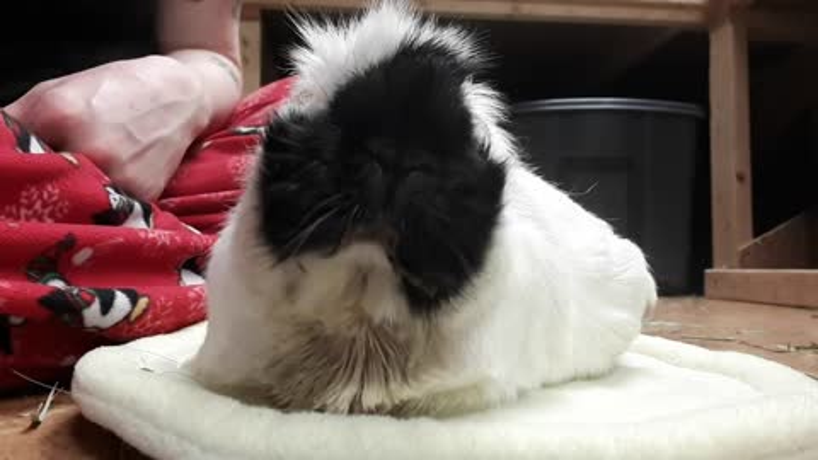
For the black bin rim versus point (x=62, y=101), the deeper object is the black bin rim.
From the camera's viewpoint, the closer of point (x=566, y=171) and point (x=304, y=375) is point (x=304, y=375).
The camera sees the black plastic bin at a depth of 1.7 m.
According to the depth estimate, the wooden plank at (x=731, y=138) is 1.6 m from the camera.
